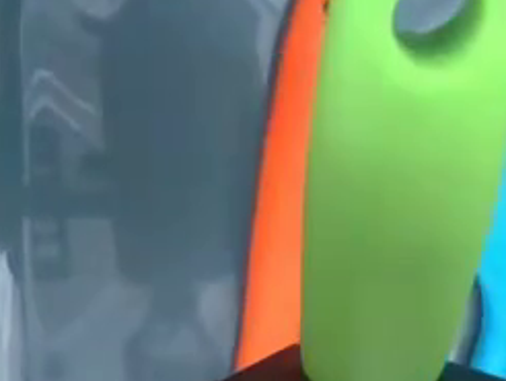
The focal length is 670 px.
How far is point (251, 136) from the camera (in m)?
0.133
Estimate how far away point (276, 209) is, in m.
0.129
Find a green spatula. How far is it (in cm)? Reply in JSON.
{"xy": [414, 93], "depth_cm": 5.8}
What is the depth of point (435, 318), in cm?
7.4
